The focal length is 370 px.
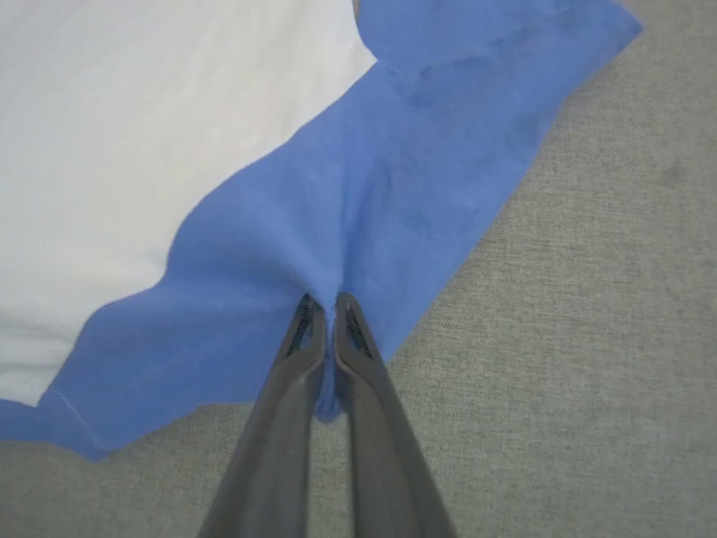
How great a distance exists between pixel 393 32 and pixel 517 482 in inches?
7.35

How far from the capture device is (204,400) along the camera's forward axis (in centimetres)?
12.7

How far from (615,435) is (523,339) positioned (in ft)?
0.14

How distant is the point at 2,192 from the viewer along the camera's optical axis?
5.89 inches

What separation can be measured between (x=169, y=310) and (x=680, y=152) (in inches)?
8.30

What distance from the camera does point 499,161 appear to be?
0.487ft

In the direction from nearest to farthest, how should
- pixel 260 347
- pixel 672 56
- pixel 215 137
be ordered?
pixel 260 347 → pixel 215 137 → pixel 672 56

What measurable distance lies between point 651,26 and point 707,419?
175 millimetres

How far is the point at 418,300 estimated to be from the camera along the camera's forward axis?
0.13 metres

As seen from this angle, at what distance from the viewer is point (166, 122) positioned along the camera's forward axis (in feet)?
0.52

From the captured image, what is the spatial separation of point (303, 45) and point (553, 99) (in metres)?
0.11

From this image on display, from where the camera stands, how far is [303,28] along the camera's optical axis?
0.17 m

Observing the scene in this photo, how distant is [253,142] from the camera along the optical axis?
0.501 ft

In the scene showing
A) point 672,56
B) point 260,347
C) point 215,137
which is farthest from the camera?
point 672,56

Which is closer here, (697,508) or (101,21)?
(697,508)

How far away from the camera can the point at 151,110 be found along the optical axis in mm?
160

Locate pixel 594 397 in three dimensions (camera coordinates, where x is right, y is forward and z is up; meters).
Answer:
(0.079, 0.132, -0.044)

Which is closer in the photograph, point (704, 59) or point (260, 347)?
point (260, 347)

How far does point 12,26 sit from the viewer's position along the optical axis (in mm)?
181

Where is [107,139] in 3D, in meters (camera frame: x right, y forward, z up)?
(-0.115, 0.156, 0.060)

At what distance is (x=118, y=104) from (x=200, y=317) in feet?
0.39

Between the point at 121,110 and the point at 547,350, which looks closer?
the point at 547,350

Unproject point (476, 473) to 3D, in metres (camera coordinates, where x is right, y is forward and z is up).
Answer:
(0.039, 0.126, -0.068)
